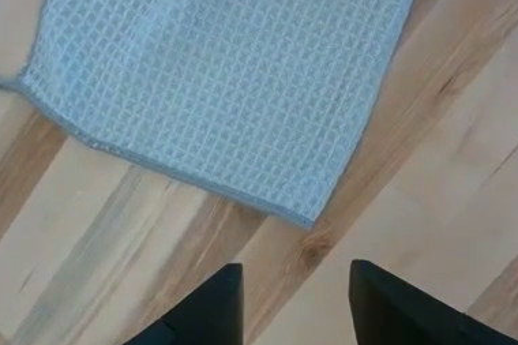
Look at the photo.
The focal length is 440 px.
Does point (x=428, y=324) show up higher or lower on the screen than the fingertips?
lower
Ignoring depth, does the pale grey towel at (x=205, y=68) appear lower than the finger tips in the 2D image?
no
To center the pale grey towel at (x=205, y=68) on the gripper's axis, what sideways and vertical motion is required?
1.6 in left, 1.6 in up
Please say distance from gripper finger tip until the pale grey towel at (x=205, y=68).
around 7.4 in
